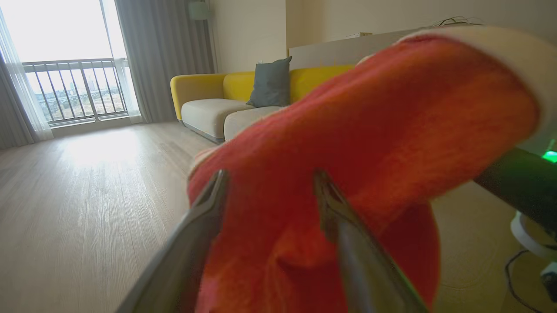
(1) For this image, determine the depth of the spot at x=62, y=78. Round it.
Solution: approximately 2.4 m
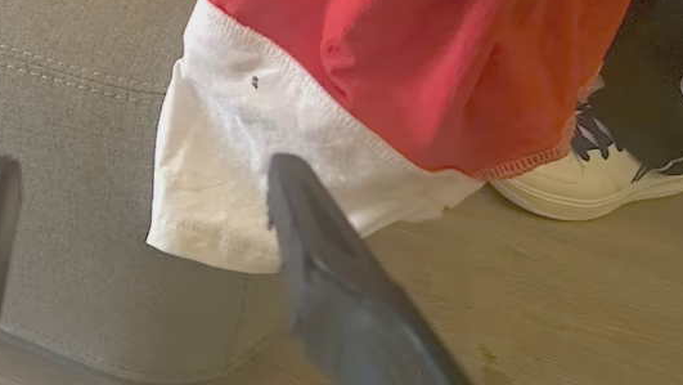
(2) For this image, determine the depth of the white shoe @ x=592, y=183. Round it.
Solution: approximately 0.8 m
